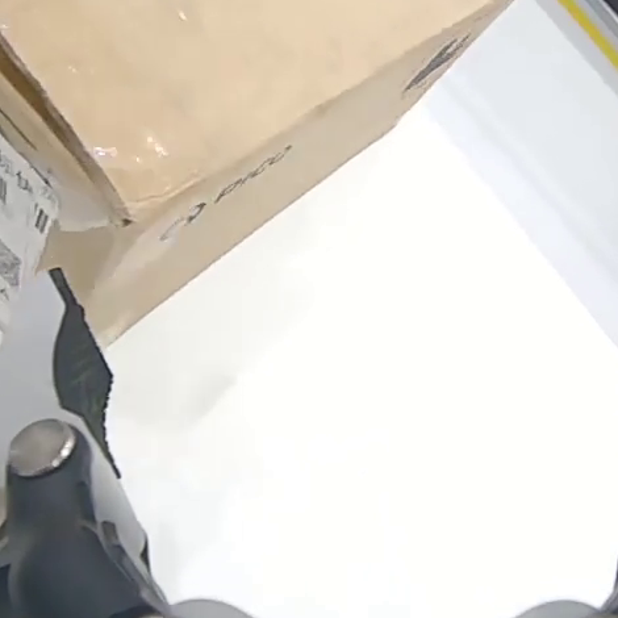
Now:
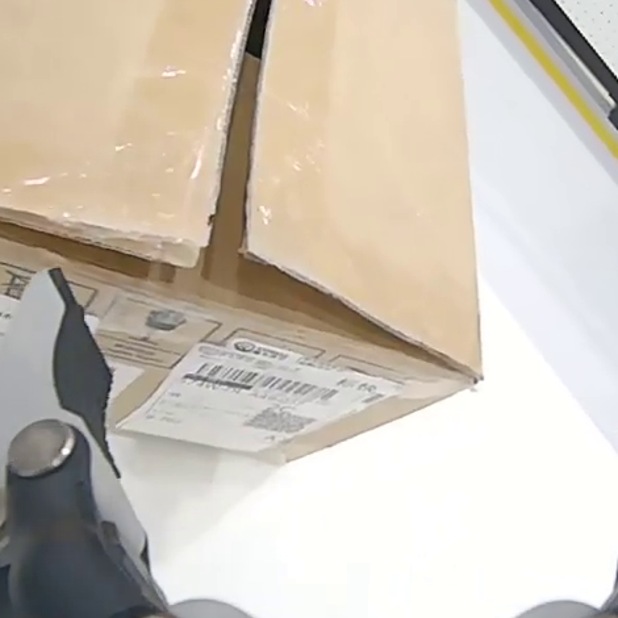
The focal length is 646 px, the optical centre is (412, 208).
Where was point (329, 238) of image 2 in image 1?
moved
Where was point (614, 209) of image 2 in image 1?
out of view
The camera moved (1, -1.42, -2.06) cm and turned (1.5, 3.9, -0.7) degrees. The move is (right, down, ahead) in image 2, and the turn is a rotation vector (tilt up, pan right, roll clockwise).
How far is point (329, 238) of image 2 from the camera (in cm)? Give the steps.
In image 1: it moved, so can't triangulate
Depth by eye: about 22.7 cm
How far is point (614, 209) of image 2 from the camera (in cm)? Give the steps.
In image 1: out of view, so can't triangulate
Depth by eye: about 204.4 cm
